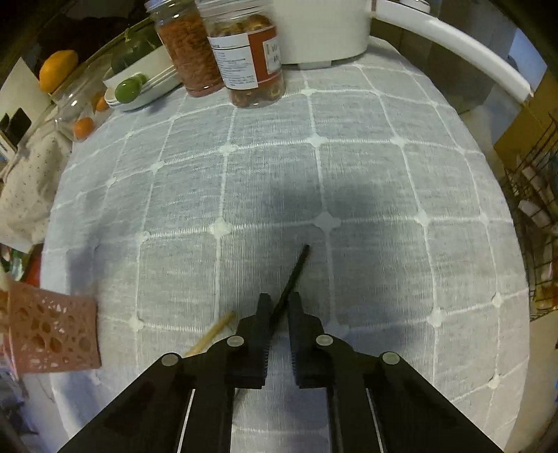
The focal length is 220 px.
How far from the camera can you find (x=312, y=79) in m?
0.179

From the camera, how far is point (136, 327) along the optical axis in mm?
131

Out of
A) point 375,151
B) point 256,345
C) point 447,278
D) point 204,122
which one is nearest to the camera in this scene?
point 256,345

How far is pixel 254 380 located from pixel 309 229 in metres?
0.097

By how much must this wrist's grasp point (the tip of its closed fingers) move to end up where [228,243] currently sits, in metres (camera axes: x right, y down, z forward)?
(-0.036, -0.038, 0.012)

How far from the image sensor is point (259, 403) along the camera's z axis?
0.109 m

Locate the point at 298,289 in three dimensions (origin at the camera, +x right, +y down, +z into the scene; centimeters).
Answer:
(1.1, 2.6, 12.8)

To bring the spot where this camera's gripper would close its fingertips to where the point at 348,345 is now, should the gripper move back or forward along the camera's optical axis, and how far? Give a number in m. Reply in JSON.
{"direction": "back", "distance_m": 0.054}

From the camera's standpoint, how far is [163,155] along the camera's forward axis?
173 mm

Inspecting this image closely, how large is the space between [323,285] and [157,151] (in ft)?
0.652

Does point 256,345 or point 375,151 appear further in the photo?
point 375,151

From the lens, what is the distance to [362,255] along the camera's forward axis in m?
0.128

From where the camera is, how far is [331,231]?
135 mm

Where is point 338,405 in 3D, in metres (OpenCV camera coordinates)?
(0.017, 0.045, 0.047)

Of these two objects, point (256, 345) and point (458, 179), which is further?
point (458, 179)

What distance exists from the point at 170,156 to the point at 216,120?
0.184 ft

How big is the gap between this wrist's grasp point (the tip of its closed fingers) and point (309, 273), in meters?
0.026

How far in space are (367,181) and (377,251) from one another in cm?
5.2

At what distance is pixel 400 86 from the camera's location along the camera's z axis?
16.6 centimetres

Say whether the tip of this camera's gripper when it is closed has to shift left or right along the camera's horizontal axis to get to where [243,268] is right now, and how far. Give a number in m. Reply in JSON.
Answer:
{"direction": "left", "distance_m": 0.025}

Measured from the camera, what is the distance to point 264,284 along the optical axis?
131 mm

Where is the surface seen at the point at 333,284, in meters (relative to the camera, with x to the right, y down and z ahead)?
(0.032, 0.024, 0.126)

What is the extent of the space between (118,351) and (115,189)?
16.0cm

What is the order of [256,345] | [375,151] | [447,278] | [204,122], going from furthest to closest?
1. [204,122]
2. [375,151]
3. [447,278]
4. [256,345]

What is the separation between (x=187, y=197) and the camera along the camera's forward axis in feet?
0.510

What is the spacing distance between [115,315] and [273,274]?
0.142 metres

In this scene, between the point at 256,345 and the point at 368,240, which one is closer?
the point at 256,345
